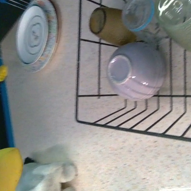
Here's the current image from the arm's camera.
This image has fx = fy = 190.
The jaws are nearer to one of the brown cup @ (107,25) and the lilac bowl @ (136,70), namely the lilac bowl.
